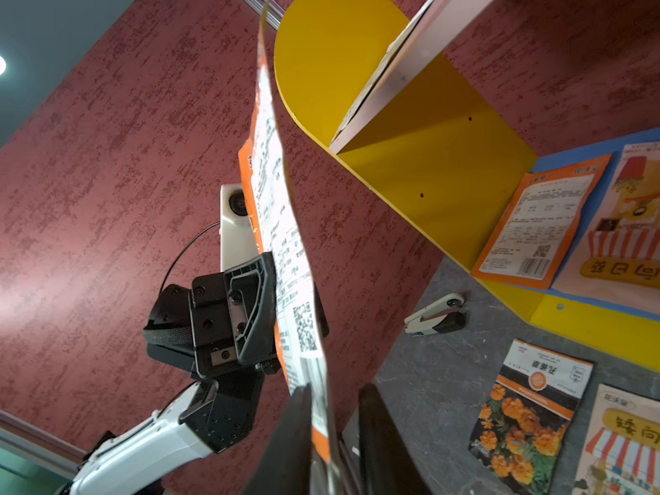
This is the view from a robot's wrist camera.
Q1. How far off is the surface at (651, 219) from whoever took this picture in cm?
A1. Estimated at 25.0 cm.

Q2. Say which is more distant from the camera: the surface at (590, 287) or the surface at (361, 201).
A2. The farther one is the surface at (361, 201).

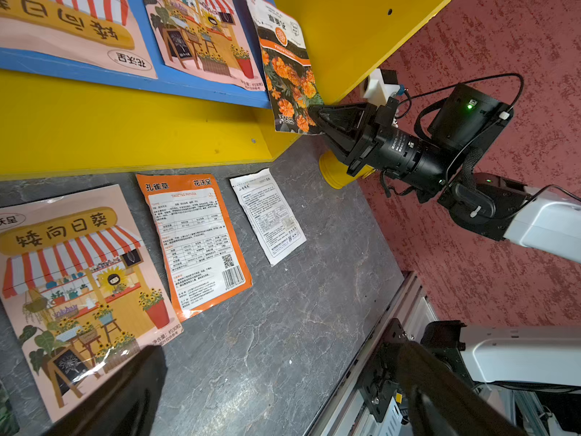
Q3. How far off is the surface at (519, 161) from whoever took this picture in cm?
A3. Estimated at 54.2 cm.

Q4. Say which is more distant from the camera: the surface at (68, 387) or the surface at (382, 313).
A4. The farther one is the surface at (382, 313).

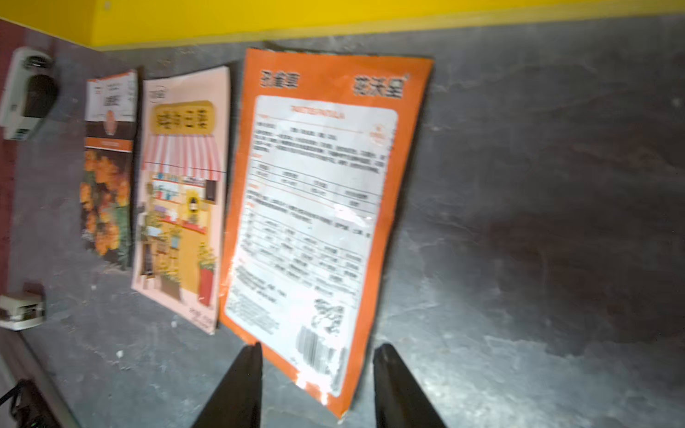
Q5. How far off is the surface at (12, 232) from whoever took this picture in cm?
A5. Estimated at 47.1 cm.

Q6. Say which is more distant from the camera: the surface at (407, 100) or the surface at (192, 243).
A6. The farther one is the surface at (192, 243).

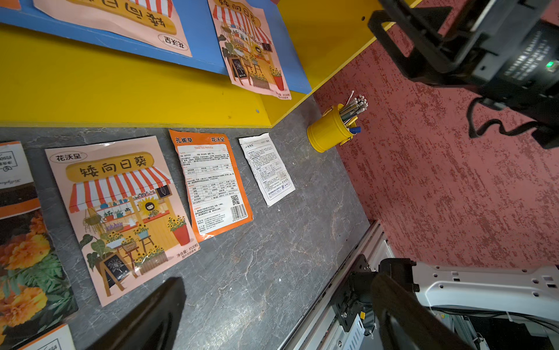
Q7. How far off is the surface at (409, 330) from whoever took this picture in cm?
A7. Estimated at 6.9 cm.

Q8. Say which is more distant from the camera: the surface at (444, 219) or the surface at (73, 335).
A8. The farther one is the surface at (444, 219).

